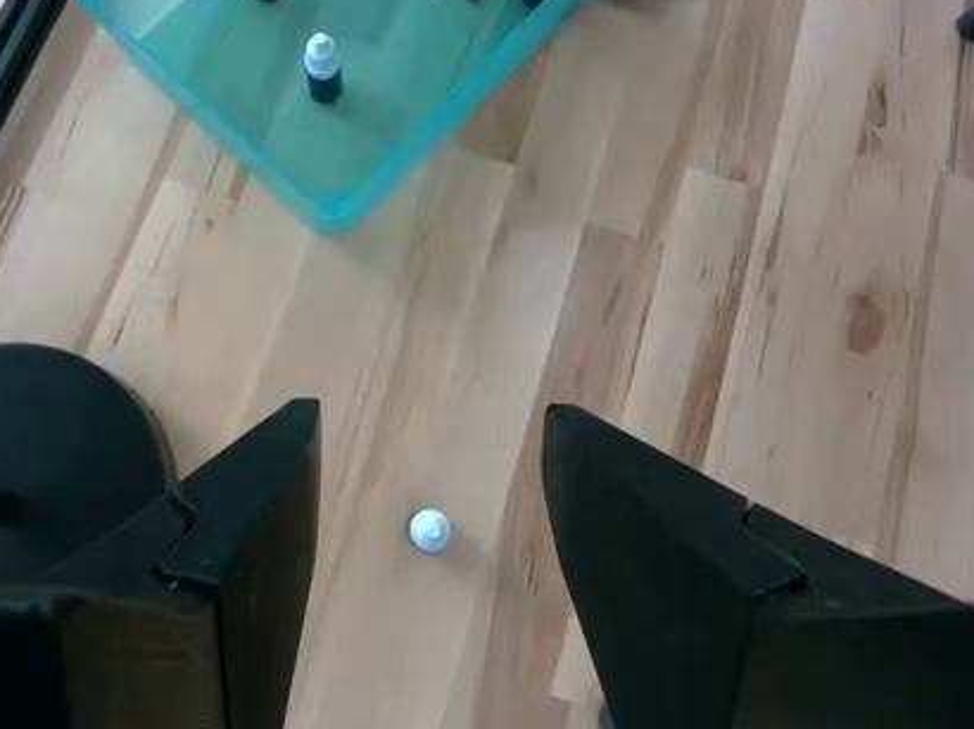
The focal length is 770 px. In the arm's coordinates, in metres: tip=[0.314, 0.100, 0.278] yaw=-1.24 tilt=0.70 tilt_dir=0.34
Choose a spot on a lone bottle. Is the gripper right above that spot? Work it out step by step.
Lone bottle: at (428, 533)
Where the gripper would land: (407, 545)
Error right in the picture ~ 0.010 m
Error up in the picture ~ 0.004 m
Picture right, in the arm's axes = (cos(yaw), sin(yaw)) = (cos(-1.24), sin(-1.24)) = (0.325, -0.946)
Picture up, in the arm's axes = (-sin(yaw), cos(yaw)) = (0.946, 0.325)
Move = error right * picture right + error up * picture up = 0.010 * (0.325, -0.946) + 0.004 * (0.946, 0.325) = (0.007, -0.008) m
Target = tip + move = (0.314, 0.100) + (0.007, -0.008) = (0.321, 0.092) m
Length of the move = sqrt(0.007**2 + (-0.008)**2) = 0.011 m
Lined up (within 0.02 m)? 0.011 < 0.02, so yes
